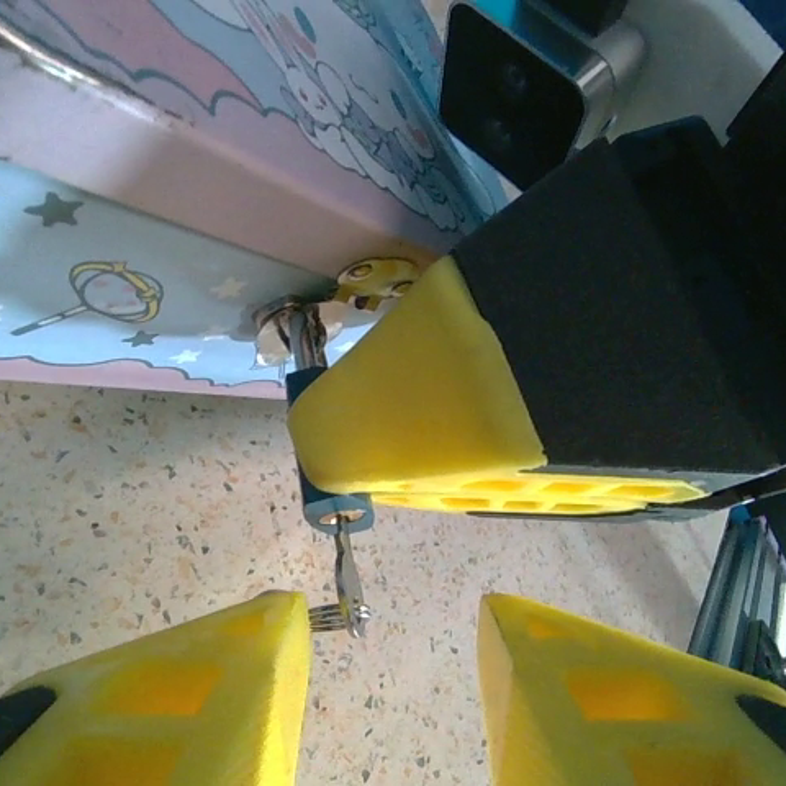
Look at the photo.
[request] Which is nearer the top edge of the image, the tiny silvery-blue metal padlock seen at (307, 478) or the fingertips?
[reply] The tiny silvery-blue metal padlock seen at (307, 478) is closer to the top edge than the fingertips.
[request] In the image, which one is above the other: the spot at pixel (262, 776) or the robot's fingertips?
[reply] The robot's fingertips appear above the spot at pixel (262, 776) in the image.
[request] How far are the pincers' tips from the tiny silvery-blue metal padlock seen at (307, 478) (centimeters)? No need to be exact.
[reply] Close to 3 cm.
